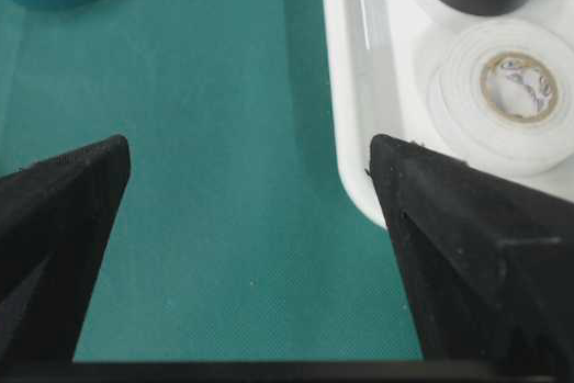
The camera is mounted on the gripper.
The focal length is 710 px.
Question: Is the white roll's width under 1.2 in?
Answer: no

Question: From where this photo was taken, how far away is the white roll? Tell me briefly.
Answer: The range from the camera to the white roll is 13.3 in.

